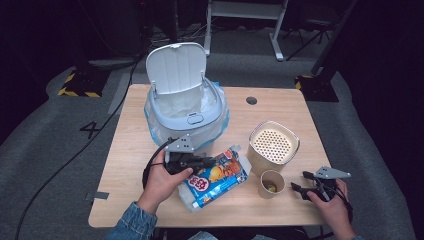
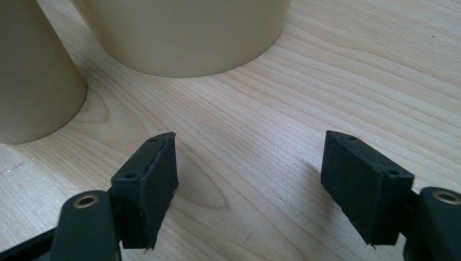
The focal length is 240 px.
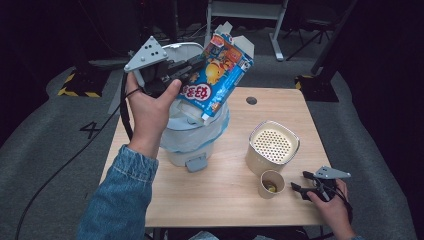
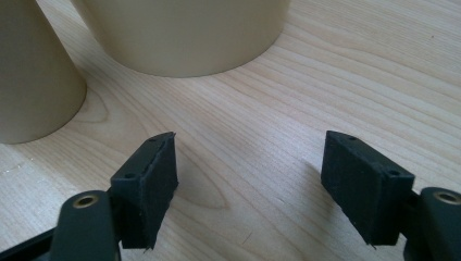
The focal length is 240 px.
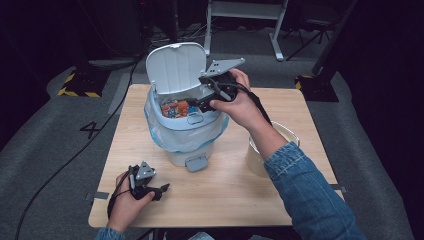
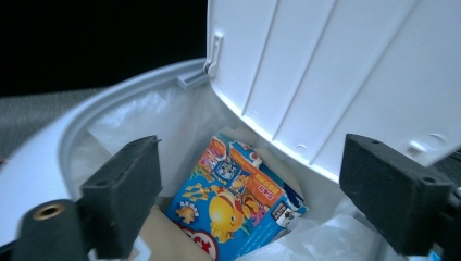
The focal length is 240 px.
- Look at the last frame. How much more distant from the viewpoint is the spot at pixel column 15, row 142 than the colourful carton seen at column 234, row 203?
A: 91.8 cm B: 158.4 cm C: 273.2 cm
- A: 91.8 cm
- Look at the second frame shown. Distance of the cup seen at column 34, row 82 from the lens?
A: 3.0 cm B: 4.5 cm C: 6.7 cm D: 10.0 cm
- D: 10.0 cm
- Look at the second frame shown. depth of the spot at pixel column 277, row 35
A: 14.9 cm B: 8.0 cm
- A: 14.9 cm
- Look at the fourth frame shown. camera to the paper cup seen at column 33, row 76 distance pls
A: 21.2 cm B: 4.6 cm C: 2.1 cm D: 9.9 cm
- D: 9.9 cm
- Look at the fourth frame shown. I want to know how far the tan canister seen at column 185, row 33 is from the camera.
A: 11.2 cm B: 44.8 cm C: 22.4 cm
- A: 11.2 cm
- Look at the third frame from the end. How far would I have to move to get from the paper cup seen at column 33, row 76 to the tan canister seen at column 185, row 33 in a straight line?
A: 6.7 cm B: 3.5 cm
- A: 6.7 cm
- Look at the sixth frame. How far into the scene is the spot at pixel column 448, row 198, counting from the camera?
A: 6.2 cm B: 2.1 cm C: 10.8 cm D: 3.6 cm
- A: 6.2 cm
